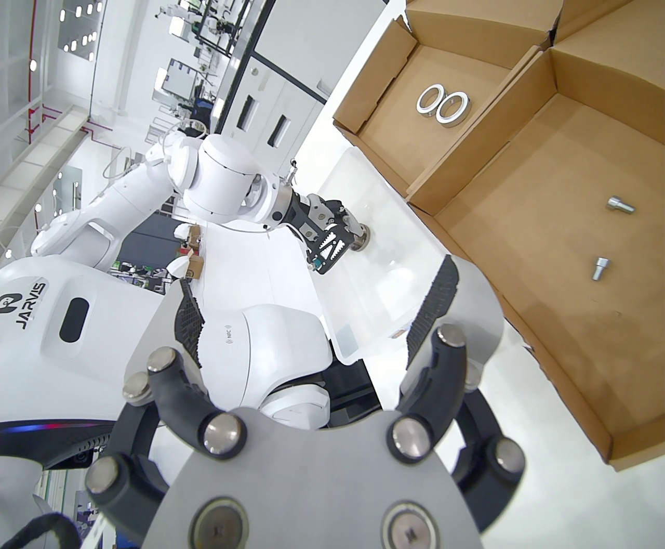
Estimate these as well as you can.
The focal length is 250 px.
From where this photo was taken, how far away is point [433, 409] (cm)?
around 6.2 cm
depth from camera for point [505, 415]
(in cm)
around 25.6 cm
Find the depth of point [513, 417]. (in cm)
around 25.0 cm
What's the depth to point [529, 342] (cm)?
around 21.3 cm
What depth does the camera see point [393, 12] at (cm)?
around 54.6 cm
